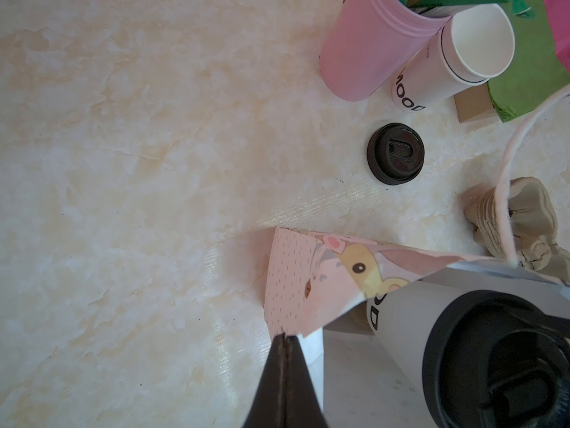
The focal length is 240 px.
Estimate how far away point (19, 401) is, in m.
0.281
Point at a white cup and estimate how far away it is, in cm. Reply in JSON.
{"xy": [467, 54], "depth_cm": 27.3}
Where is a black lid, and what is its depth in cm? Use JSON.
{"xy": [395, 152], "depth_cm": 36.1}
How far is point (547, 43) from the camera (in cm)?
41.2
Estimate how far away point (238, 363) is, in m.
0.330
